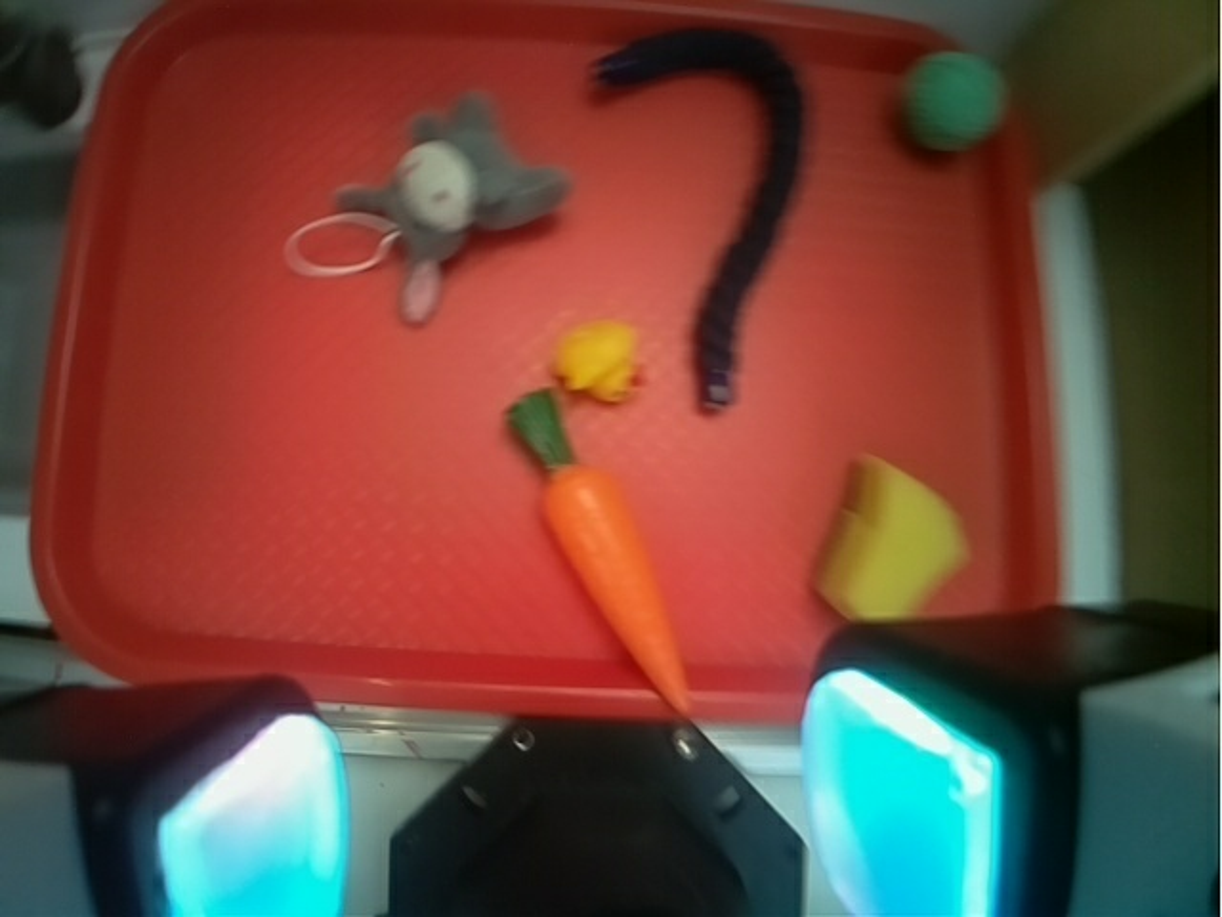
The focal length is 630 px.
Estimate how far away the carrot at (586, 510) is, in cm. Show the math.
Actual size: about 12.9 cm
Endpoints: (529, 396), (686, 711)
Size in pixels = sqrt((686 - 529)^2 + (711 - 396)^2) = 352 px
Depth = focal length * actual size / size in pixels = 630 * 12.9 / 352 = 23.1 cm
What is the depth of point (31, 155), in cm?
26.0
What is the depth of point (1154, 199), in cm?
23.2
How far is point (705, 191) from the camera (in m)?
0.262
